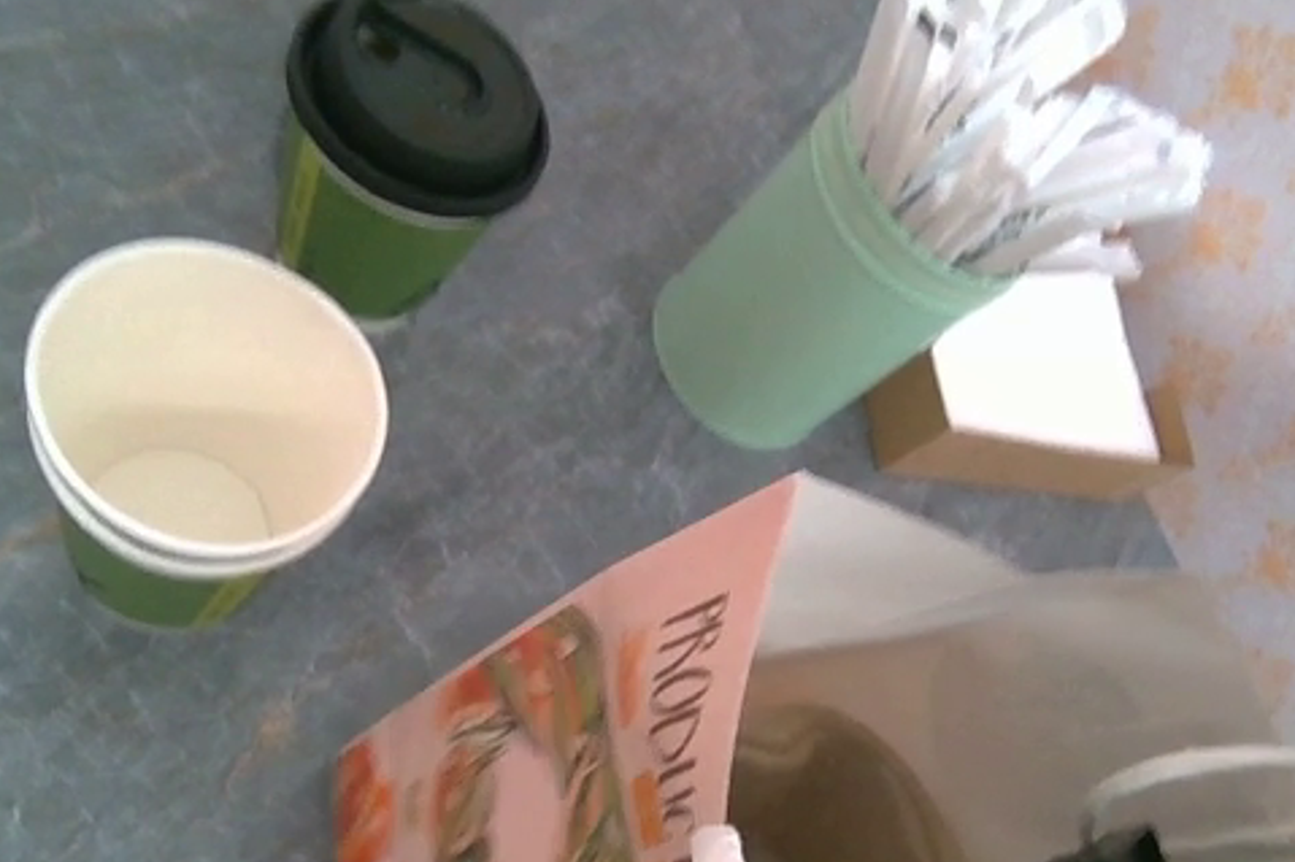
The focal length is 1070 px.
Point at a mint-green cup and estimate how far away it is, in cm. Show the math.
Position in the image: (815, 293)
Endpoints: (731, 217), (881, 376)
Span in pixels = √((881 - 731)² + (376 - 217)²) = 219 px
Real span ≈ 9.7 cm
Distance = focal length × real span / span in pixels = 1070 × 9.7 / 219 = 47.4 cm
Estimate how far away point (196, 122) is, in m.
0.435
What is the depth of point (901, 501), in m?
0.584
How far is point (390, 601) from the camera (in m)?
0.415
